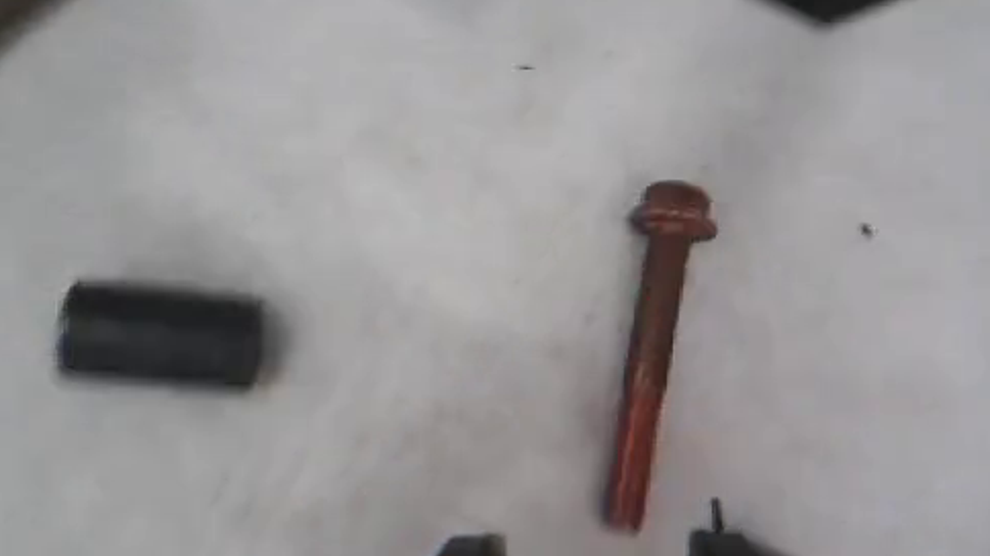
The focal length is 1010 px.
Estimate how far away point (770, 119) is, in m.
0.257
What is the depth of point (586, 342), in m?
0.231
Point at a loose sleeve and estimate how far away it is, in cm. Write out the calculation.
Location: (162, 336)
Edges: (158, 382), (167, 290)
Span in the image = √((167 - 158)² + (382 - 290)²) = 92 px
Actual span ≈ 1.8 cm
Distance = focal length × actual span / span in the image = 1010 × 1.8 / 92 = 19.8 cm
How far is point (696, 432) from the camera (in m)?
0.232
